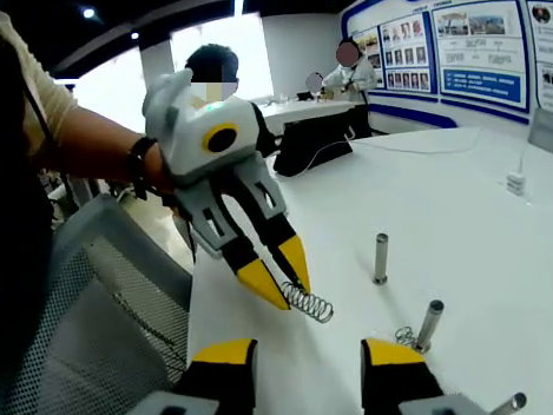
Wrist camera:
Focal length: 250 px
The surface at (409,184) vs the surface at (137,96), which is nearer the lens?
The surface at (409,184).
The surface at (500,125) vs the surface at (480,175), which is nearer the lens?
The surface at (480,175).
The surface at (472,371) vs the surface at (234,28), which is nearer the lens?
The surface at (472,371).
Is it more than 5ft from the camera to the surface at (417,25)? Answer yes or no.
Yes.
